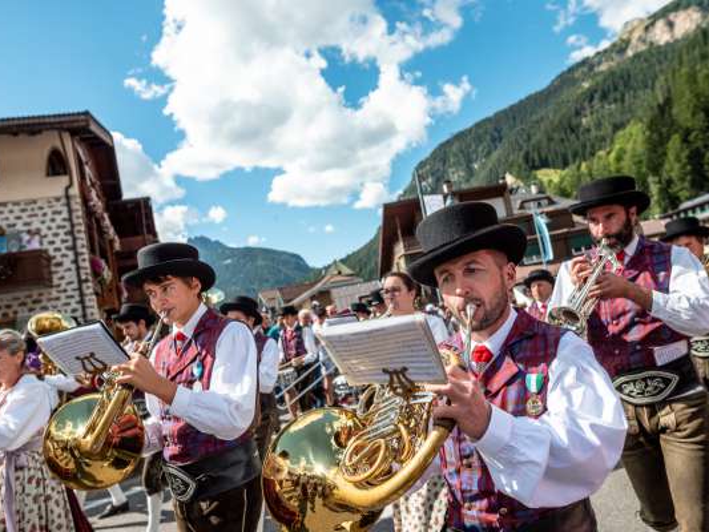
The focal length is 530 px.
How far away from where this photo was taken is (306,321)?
12.7m

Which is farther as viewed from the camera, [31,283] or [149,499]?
[31,283]

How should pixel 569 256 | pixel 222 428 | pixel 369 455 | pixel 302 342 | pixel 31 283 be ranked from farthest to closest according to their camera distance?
pixel 569 256, pixel 31 283, pixel 302 342, pixel 222 428, pixel 369 455

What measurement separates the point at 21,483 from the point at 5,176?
15.1 m

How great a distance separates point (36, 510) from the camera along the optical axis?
4138mm

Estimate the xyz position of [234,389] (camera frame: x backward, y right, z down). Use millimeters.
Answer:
(-2806, -632, 650)

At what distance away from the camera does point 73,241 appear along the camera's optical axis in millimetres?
16298

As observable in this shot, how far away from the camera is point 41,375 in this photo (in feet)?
21.6

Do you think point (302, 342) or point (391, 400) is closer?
point (391, 400)

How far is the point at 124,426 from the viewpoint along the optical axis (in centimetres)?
297

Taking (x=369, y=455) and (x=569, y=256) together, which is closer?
(x=369, y=455)

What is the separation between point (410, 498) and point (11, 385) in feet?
10.4

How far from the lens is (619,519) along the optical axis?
176 inches

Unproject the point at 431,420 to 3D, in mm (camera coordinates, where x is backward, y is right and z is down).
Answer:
(-1517, 218, 439)

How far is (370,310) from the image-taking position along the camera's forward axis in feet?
36.1

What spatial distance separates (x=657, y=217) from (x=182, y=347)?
283 ft

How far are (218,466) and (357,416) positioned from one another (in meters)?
1.22

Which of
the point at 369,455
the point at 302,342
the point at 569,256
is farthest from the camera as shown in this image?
the point at 569,256

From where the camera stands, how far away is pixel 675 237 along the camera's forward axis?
5.38 meters

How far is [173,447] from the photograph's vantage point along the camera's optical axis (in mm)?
2980

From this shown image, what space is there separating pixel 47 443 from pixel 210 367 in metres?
1.06

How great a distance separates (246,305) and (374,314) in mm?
2519

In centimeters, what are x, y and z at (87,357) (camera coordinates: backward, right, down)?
(-264, -134, 46)
